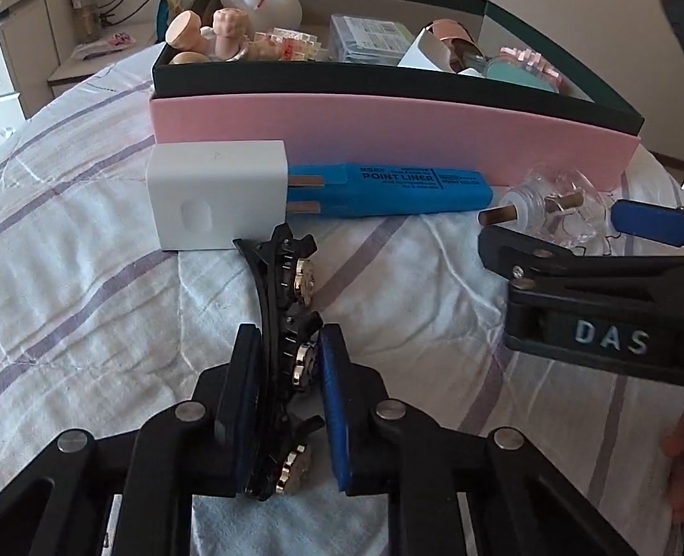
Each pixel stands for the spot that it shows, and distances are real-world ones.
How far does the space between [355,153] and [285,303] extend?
0.265 feet

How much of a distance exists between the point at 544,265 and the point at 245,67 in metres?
0.130

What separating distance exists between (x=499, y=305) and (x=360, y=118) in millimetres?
95

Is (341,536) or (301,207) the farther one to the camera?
(301,207)

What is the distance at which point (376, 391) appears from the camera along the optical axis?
0.093 meters

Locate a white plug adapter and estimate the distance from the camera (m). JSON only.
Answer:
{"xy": [215, 194], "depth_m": 0.123}

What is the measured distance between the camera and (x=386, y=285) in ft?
0.472

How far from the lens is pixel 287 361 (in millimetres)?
112

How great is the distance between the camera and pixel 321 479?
0.099 meters

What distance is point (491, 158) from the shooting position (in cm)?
18.1

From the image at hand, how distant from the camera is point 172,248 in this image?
13.7 cm

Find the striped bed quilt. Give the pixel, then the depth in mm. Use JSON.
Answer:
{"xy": [42, 263], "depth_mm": 120}

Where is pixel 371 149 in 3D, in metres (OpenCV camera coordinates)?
(0.014, -0.056, 0.166)

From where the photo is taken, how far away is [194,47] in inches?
5.37

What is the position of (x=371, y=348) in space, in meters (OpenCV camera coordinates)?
(0.010, 0.023, 0.127)

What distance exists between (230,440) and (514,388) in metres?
0.099

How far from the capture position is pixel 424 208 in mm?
168

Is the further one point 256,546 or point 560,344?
point 560,344

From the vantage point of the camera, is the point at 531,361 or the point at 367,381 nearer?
the point at 367,381
